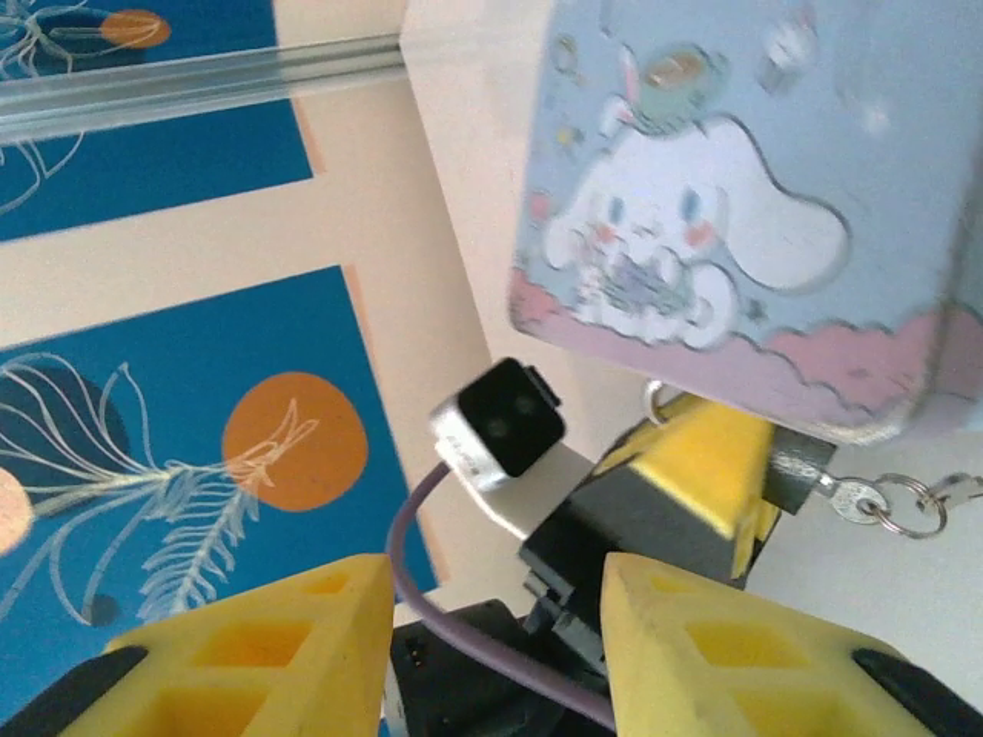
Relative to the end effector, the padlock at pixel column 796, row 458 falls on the right.
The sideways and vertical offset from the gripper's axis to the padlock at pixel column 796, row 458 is 0.087m right and 0.029m down.
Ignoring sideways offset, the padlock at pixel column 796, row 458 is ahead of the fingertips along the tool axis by 0.076m.
